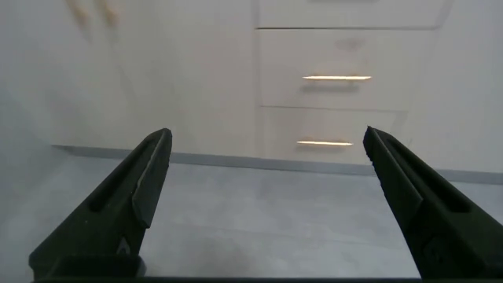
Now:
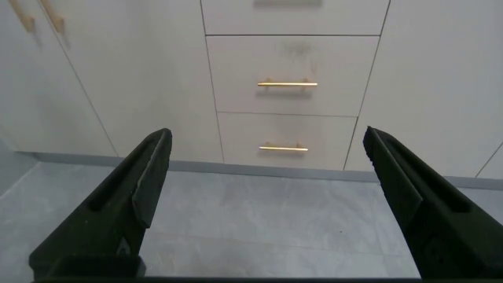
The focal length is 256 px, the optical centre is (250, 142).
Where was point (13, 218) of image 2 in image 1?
[52, 210]
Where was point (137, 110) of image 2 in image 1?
[178, 104]
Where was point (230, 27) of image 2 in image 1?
[283, 21]
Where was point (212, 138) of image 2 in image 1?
[251, 133]
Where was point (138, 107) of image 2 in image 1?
[180, 101]
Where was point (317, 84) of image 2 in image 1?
[366, 78]
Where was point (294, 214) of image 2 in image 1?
[332, 209]
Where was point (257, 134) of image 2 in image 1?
[298, 128]
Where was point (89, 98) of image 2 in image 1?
[131, 92]
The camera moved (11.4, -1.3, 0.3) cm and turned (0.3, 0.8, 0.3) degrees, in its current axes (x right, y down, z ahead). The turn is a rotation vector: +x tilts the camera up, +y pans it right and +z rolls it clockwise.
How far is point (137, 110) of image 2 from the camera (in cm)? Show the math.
Same point in image 1: (178, 104)
Lens distortion: small
Without the rotation = (178, 104) rotated by (-0.3, -0.8, -0.3) degrees = (174, 106)
Parallax in x = 174 - 137 = 37 px
Pixels from centre = 174 - 250 = -76 px
Depth = (focal length * move right - pixels from centre * move ahead) / parallax = (256 * 11.4 - (-76) * 0.3) / 37 = (2918.4 - (-22.8)) / 37 = 2941.2 / 37 = 79.5 cm
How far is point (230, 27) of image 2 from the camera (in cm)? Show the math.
Same point in image 1: (283, 21)
Lens distortion: small
Without the rotation = (283, 21) rotated by (-0.3, -0.8, -0.3) degrees = (279, 23)
Parallax in x = 279 - 230 = 49 px
Pixels from centre = 279 - 250 = 29 px
Depth = (focal length * move right - pixels from centre * move ahead) / parallax = (256 * 11.4 - 29 * 0.3) / 49 = (2918.4 - 8.7) / 49 = 2909.7 / 49 = 59.4 cm
